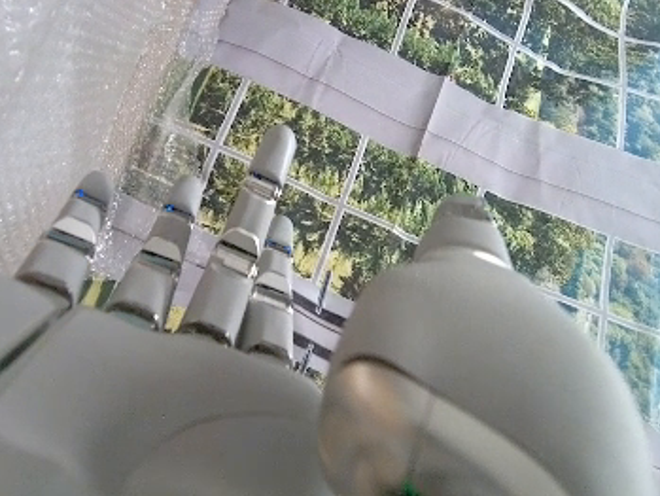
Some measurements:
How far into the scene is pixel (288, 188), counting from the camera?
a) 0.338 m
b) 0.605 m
b
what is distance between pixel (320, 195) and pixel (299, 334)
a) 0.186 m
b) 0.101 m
a
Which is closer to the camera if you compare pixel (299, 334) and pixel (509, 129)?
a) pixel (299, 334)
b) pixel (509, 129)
a
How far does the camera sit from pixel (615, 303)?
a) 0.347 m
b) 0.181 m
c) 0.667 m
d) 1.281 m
c
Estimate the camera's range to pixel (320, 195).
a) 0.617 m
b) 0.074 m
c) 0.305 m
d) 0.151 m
a
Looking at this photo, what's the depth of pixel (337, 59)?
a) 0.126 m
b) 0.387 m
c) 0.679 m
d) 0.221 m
c
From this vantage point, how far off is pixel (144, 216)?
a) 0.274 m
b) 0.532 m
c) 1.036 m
b
